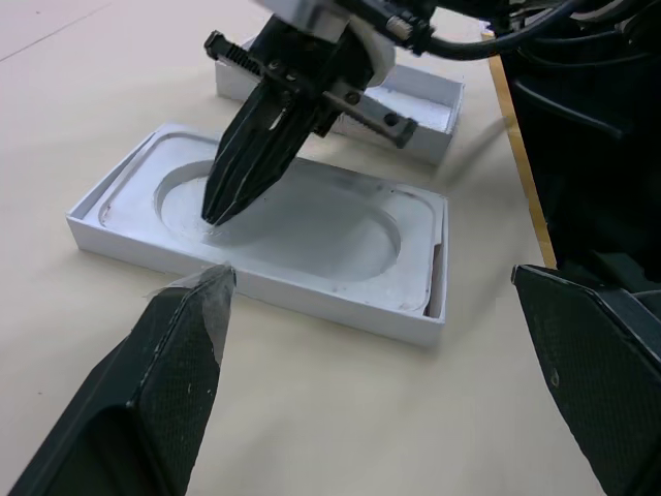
The lid located at x=418, y=103 is how far from the camera?
a. 51.2 centimetres
b. 34.2 centimetres
b.
Out of the surface at x=97, y=246 and the surface at x=460, y=176, which is closer in?
a. the surface at x=97, y=246
b. the surface at x=460, y=176
a.
Order the surface at x=580, y=302 and the white box located at x=259, y=295 by distance to the camera: which is closest?
a. the white box located at x=259, y=295
b. the surface at x=580, y=302
b.
From where this photo was taken, how far away is the surface at x=252, y=109?
a. 18.3 centimetres
b. 4.1 centimetres
c. 8.6 centimetres
a.
Depth to the surface at x=414, y=230, please.
a. 43.0 centimetres
b. 9.6 centimetres
c. 20.3 centimetres
d. 4.5 centimetres
c.
What's the distance from my viewpoint to the surface at x=257, y=143?
a. 38.8 centimetres
b. 81.1 centimetres
c. 8.9 centimetres
d. 18.6 centimetres
d.
For this image, determine the depth of the surface at x=470, y=317.
a. 18.6 centimetres
b. 8.6 centimetres
a.
Give me the direct distance from the lid located at x=418, y=103 to the white box located at x=259, y=295.
a. 24.4 centimetres
b. 47.7 centimetres
a.
